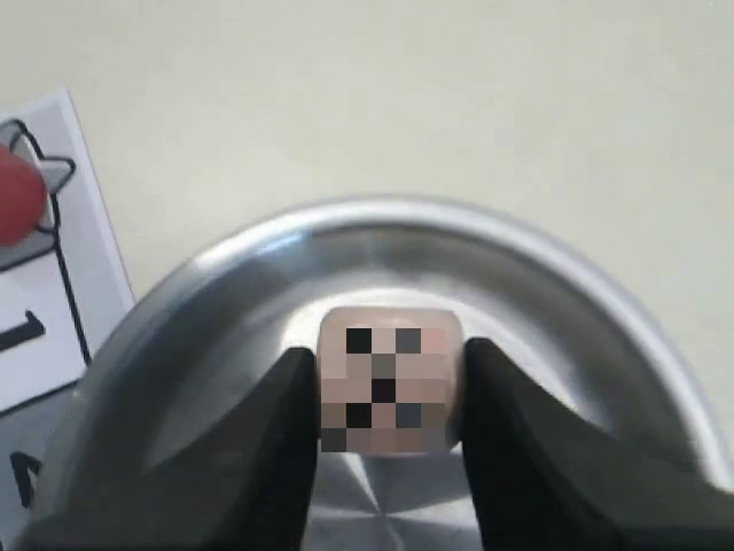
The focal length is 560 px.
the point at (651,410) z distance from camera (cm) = 15.4
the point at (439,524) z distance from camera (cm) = 17.8
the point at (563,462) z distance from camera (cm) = 7.0
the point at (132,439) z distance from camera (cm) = 16.7
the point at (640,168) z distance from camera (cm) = 20.1
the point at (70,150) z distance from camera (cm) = 20.9
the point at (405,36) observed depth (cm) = 21.2
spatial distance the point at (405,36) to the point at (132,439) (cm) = 16.5
